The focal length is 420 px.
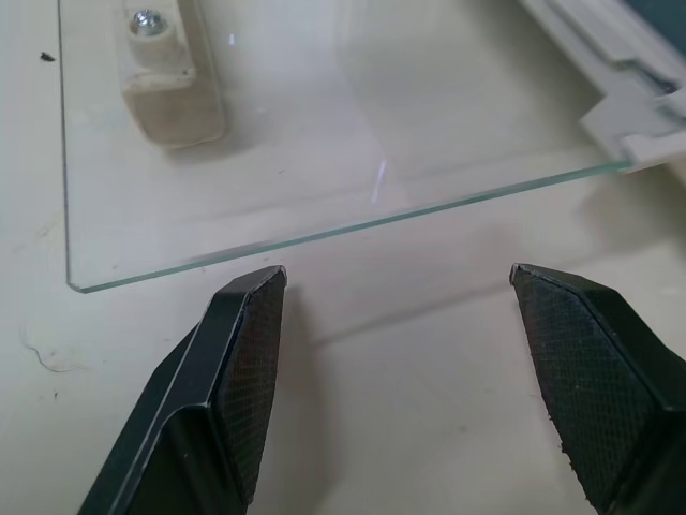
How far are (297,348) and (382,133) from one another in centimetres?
7.6

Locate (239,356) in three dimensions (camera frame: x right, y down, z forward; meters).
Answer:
(-0.016, 0.016, 0.068)

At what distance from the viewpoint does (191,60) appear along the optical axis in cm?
11.4

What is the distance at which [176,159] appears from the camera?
0.127m

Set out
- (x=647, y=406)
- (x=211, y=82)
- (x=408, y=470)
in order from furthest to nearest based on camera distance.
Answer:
(x=211, y=82) > (x=408, y=470) > (x=647, y=406)

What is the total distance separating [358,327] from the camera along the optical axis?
10.6 centimetres

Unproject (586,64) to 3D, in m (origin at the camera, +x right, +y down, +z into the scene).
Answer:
(0.072, -0.056, 0.121)

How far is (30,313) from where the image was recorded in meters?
0.104

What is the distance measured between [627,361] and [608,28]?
0.106 metres

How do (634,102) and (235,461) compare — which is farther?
(634,102)

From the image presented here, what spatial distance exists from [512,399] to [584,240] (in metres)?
0.054

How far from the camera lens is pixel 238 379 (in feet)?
0.219

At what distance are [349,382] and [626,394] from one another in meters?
0.055

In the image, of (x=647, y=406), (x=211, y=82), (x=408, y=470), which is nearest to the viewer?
(x=647, y=406)

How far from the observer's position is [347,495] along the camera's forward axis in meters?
0.087

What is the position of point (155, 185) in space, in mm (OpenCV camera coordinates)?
(-52, -21, 121)

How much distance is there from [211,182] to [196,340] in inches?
2.64

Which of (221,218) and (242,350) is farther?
(221,218)

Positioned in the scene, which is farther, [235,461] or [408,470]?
[408,470]

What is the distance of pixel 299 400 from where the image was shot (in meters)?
0.096

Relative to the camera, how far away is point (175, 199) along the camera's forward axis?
120 mm

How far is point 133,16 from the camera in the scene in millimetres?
115
